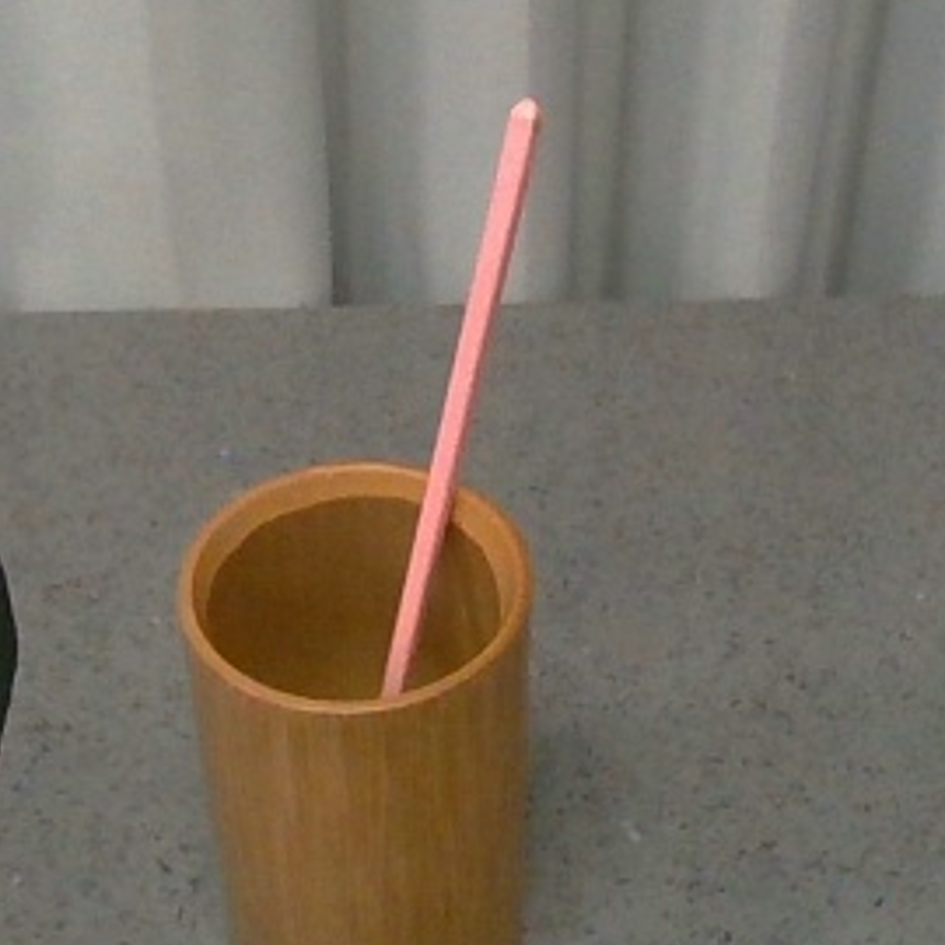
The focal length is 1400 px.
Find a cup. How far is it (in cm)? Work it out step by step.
Position in the image: (362, 813)
Endpoints: (204, 759), (526, 759)
Size in pixels = 526 - 204 = 322 px
Physical size: about 7.3 cm
Depth = focal length * physical size / size in pixels = 1400 * 7.3 / 322 = 31.7 cm
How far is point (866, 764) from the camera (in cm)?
42.6
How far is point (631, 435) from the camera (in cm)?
57.2
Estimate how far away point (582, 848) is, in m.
0.40
